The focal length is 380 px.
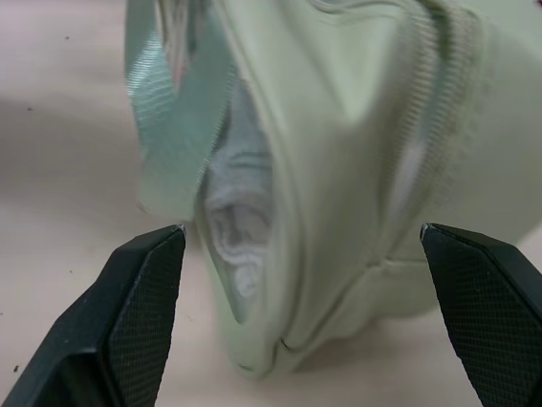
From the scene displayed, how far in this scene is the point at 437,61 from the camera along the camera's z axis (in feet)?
0.27

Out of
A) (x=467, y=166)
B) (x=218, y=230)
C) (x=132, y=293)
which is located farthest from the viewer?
(x=218, y=230)

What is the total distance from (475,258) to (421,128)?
30 mm

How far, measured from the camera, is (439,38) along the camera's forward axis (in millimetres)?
82

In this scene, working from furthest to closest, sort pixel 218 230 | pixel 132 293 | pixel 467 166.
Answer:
pixel 218 230 > pixel 467 166 > pixel 132 293

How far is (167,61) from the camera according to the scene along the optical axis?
17.9cm

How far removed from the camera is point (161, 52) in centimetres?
17.2

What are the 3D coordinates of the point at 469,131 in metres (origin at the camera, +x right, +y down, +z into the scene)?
(0.047, -0.017, 0.089)

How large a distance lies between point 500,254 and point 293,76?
0.184ft

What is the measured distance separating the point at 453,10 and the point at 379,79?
0.077 ft

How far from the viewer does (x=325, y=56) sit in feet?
0.27

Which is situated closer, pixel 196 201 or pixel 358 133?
pixel 358 133

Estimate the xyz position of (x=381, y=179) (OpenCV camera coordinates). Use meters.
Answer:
(0.028, -0.006, 0.095)

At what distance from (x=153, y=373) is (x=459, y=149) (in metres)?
0.09

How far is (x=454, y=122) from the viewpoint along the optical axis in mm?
85

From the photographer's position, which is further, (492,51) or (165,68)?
(165,68)

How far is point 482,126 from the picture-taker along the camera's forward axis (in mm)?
90

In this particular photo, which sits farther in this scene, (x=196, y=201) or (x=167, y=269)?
(x=196, y=201)

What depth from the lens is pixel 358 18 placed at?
0.279ft

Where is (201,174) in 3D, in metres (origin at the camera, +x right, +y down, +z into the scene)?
(-0.029, -0.012, 0.155)

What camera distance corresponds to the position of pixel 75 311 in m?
0.06

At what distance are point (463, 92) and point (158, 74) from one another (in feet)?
0.44

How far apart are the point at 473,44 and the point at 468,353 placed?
0.222 ft
